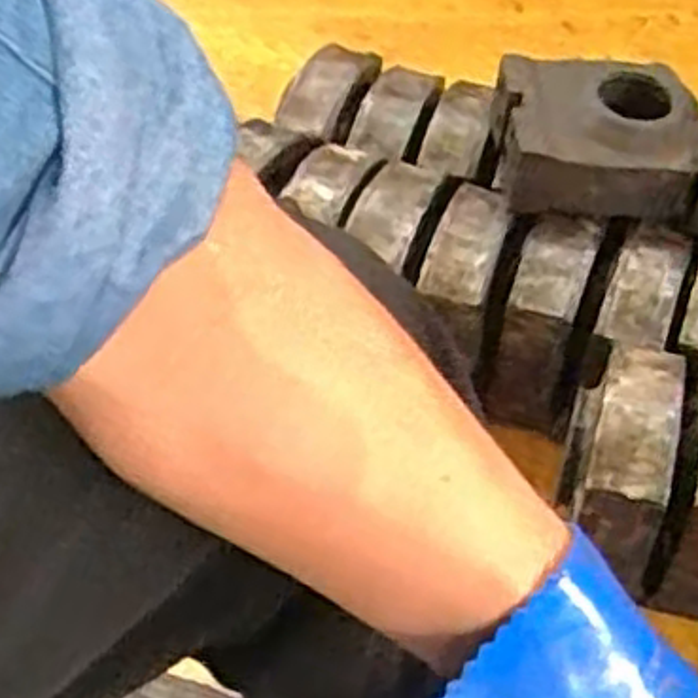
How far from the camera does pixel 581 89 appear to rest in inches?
40.36

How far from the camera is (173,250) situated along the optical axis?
0.293 metres

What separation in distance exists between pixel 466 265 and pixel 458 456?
66.9 cm

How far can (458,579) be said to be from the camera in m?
0.318

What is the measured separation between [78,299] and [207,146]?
0.180 feet

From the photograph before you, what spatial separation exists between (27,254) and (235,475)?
8.7cm

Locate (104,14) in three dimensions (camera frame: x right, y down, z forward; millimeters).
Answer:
(-64, -89, 295)

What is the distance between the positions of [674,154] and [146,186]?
0.772 metres

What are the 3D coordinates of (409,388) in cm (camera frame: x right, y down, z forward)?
(1.9, 1.2, 32.6)

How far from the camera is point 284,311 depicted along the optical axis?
0.317 m

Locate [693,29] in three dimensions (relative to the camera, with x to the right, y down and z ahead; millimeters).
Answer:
(520, -482, 1609)

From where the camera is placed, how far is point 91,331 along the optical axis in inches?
11.98

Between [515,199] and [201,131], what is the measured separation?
30.49 inches

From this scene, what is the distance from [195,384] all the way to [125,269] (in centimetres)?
4.2

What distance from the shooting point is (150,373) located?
0.318 metres

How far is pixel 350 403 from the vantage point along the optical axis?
1.032 ft

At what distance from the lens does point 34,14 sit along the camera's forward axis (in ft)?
0.923

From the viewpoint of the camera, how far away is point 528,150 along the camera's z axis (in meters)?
0.993
